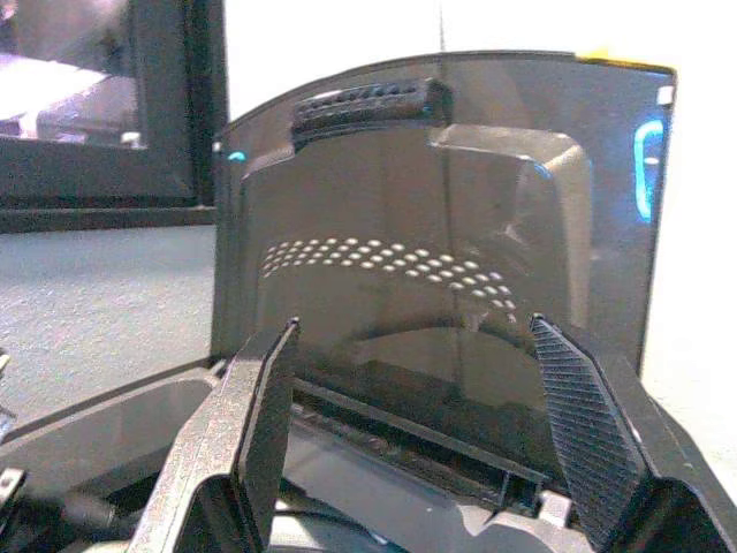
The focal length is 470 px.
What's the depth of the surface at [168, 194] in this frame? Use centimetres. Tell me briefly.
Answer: The surface at [168, 194] is at a depth of 66.4 centimetres.
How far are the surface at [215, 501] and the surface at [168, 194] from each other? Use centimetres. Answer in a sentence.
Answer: The actual distance between the surface at [215, 501] and the surface at [168, 194] is close to 66.7 centimetres.
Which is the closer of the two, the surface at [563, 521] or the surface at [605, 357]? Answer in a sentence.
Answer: Comparing how far the surface at [563, 521] and the surface at [605, 357] are from the camera, the nearer is the surface at [605, 357].
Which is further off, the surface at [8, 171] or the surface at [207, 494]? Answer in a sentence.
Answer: Of the surface at [8, 171] and the surface at [207, 494], the more distant from the viewpoint is the surface at [8, 171].
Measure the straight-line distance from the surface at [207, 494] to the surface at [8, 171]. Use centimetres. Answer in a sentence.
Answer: The 3D distance between the surface at [207, 494] and the surface at [8, 171] comes to 62.2 centimetres.
